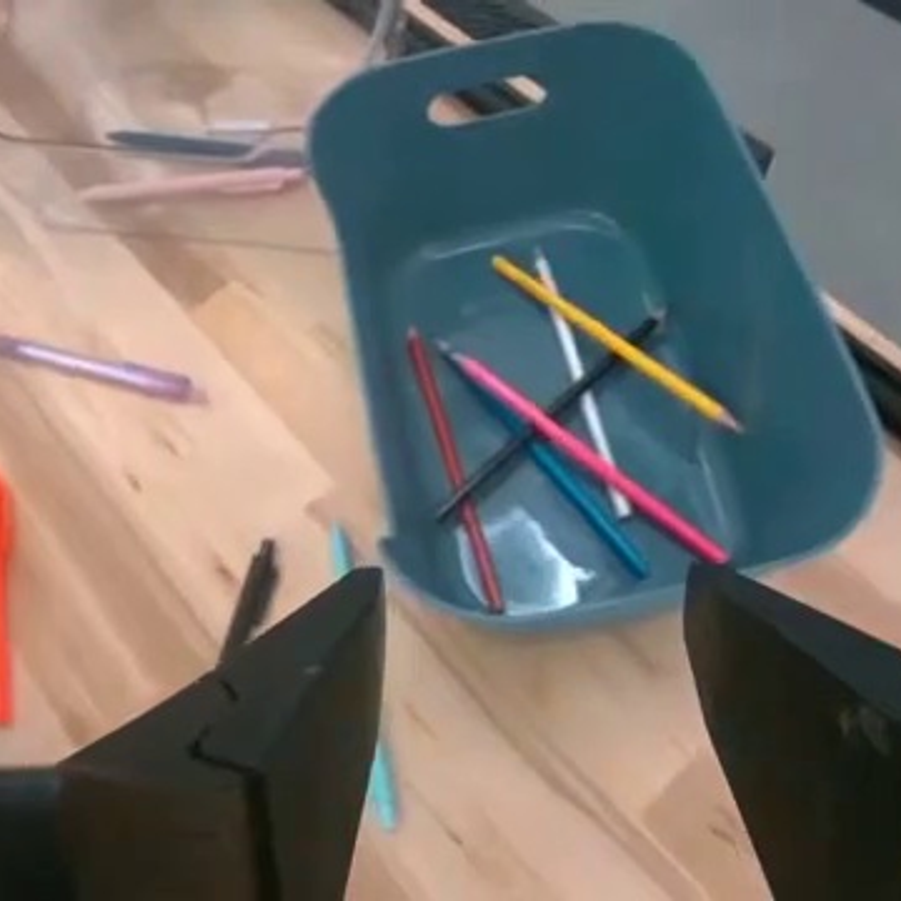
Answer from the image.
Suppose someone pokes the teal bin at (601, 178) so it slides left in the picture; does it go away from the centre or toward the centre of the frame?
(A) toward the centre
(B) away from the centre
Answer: (A) toward the centre
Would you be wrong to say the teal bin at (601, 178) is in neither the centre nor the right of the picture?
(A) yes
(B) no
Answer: (A) yes
